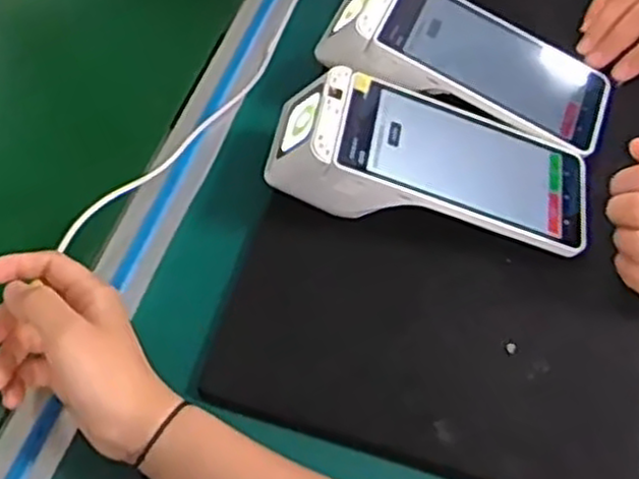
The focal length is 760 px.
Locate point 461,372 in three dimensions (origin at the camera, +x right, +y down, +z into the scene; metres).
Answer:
(0.082, 0.076, 0.455)

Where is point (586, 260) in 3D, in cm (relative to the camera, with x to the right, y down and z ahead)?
(16.3, 1.1, 47.6)

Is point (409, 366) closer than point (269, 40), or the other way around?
point (409, 366)

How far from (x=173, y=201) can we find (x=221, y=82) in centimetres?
11.4

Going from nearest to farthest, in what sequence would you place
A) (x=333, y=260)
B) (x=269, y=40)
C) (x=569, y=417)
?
1. (x=569, y=417)
2. (x=333, y=260)
3. (x=269, y=40)

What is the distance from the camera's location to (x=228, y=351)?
456 millimetres

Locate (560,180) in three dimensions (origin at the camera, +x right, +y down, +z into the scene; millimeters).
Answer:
(156, -40, 501)

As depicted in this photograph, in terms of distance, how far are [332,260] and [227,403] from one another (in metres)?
0.108

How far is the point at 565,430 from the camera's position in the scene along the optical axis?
0.436 meters

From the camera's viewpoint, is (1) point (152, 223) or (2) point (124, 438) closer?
(2) point (124, 438)

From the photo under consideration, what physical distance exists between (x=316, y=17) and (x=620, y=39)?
22.9cm

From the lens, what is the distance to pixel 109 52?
0.785 meters

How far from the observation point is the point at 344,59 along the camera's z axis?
0.537m

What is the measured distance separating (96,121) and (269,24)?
260 millimetres

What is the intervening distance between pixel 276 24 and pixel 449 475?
0.365m

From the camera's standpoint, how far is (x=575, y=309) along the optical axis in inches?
18.27

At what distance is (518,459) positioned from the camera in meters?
0.429

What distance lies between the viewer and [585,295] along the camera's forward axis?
466mm

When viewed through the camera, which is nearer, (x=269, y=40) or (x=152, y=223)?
(x=152, y=223)

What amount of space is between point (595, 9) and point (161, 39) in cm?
44.3

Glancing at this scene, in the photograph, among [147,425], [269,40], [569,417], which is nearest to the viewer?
[147,425]

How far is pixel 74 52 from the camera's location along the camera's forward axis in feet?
2.534

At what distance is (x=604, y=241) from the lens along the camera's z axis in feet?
1.546
